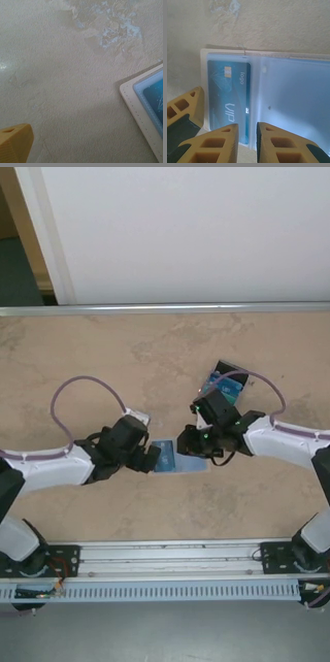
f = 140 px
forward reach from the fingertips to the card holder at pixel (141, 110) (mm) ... 21
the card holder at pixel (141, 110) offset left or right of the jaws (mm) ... right 35
